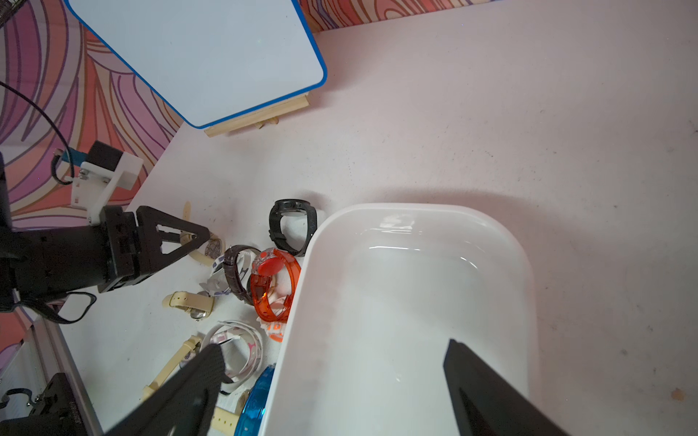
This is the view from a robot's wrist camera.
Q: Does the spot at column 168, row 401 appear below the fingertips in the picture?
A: yes
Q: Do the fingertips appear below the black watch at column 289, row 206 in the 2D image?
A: yes
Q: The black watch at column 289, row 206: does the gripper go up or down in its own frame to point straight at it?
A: down
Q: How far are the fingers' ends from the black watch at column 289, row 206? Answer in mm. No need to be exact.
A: 213 millimetres
